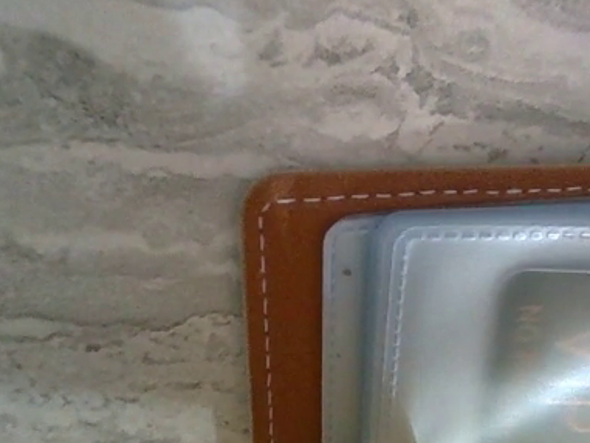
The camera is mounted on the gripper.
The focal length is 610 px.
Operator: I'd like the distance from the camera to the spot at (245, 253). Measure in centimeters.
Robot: 7.8 cm
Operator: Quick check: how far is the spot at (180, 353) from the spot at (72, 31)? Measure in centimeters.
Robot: 4.1 cm
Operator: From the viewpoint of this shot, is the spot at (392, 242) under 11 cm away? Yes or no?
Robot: yes
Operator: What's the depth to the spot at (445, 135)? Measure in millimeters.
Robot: 80 mm
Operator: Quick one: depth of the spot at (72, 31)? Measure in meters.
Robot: 0.066 m
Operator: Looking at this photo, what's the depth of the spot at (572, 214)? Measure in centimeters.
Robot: 7.2 cm
